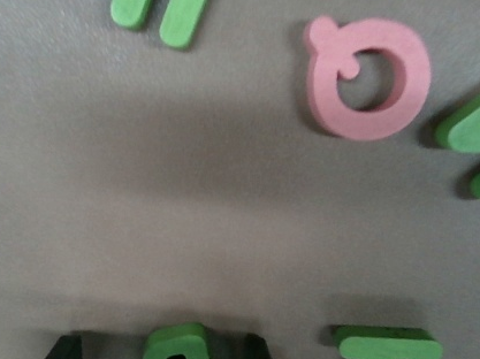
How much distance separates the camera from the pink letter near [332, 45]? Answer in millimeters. About 121 millimeters.
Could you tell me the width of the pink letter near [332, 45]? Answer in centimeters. About 3.3 centimeters.
